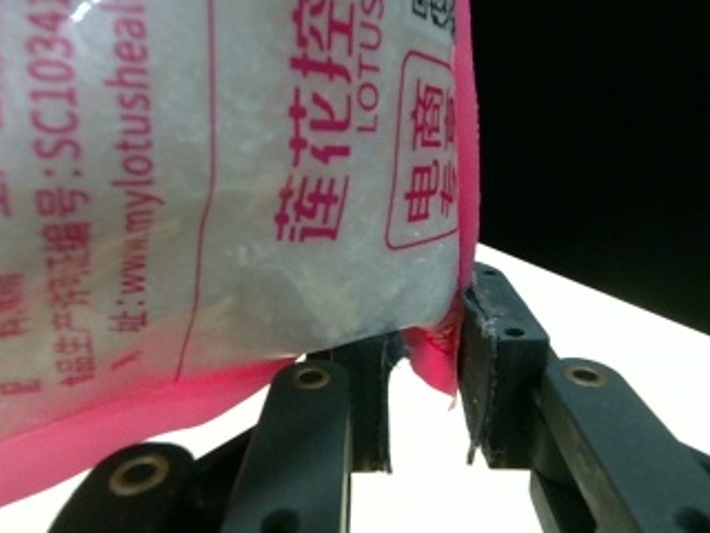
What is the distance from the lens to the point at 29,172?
0.170 feet

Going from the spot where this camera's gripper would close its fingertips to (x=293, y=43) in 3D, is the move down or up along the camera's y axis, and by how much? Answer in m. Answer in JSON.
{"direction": "up", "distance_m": 0.034}

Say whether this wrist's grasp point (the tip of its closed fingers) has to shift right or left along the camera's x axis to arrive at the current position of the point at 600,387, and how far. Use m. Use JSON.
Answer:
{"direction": "right", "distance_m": 0.020}

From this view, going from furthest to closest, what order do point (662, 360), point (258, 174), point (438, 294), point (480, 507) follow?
1. point (662, 360)
2. point (480, 507)
3. point (438, 294)
4. point (258, 174)

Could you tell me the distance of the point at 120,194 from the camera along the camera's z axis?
5.6cm

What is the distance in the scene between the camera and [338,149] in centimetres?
6.5

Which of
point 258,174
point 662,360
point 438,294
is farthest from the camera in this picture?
point 662,360

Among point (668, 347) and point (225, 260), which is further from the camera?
point (668, 347)

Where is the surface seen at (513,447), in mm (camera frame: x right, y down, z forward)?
(27, 31, 80)

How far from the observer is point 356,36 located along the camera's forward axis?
0.061 m

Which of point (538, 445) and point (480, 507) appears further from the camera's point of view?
point (480, 507)

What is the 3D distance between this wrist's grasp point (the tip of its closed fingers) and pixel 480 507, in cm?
11.0

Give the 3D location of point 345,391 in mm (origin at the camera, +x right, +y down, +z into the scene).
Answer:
(-1, 18, 69)

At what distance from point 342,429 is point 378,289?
25mm

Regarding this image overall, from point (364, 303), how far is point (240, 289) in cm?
2.0

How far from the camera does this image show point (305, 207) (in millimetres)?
67

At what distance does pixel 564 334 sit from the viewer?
29.2 cm

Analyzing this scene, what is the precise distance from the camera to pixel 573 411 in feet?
0.206

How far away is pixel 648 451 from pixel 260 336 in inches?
2.12

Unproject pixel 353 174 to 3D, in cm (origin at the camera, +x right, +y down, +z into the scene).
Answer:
(0.0, -1.3, 6.8)

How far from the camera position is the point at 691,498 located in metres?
0.048

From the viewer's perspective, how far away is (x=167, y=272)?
0.207 ft

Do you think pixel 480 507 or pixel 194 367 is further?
pixel 480 507

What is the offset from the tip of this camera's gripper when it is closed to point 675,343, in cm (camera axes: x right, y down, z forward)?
(19.0, 4.1, 18.3)
